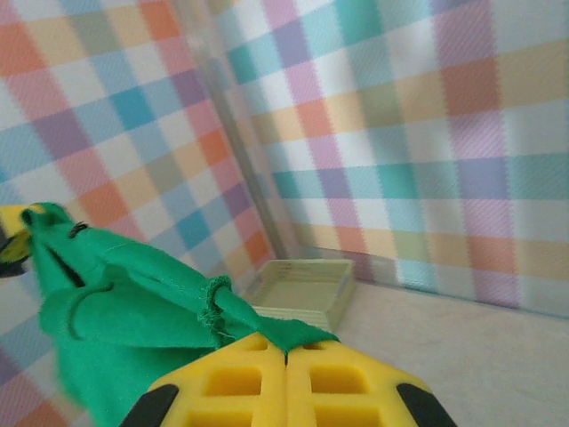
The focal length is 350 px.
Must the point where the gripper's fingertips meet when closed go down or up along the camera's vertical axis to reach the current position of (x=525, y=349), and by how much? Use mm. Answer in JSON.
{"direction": "down", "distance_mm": 217}

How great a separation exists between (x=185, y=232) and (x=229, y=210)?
0.163 meters

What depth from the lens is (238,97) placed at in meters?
0.972

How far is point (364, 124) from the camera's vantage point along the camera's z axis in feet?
2.512

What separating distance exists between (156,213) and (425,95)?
0.671 meters

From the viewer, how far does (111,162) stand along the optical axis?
0.800 m

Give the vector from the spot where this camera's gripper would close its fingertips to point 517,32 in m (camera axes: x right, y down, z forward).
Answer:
(0.357, -0.310, 0.429)

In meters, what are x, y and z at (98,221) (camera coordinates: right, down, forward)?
(-0.411, 0.014, 0.784)

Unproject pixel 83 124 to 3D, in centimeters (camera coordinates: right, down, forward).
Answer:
(-42.8, -19.7, 75.3)

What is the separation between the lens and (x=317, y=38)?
0.733 meters

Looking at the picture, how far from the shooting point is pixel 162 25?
87.4 centimetres

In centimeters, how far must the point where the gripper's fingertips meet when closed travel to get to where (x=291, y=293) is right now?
97.2

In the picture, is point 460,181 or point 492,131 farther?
point 460,181

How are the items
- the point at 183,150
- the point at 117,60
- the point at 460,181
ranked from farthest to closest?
the point at 183,150, the point at 117,60, the point at 460,181

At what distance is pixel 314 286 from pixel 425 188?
44.5cm

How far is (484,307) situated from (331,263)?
1.259 feet

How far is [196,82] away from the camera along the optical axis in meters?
0.952

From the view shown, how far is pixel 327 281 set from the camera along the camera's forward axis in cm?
102.2

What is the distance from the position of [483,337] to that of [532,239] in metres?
0.217

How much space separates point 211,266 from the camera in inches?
40.05

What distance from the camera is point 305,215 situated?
104.2 centimetres

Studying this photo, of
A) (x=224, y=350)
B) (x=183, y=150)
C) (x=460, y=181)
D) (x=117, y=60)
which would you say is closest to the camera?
(x=224, y=350)

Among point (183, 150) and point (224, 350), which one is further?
point (183, 150)

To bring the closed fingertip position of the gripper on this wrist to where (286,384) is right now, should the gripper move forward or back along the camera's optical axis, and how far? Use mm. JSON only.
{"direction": "back", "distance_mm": 29}

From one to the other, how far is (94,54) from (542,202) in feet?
3.113

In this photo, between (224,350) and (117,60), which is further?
(117,60)

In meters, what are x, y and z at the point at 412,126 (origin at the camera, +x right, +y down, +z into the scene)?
(0.266, -0.177, 0.698)
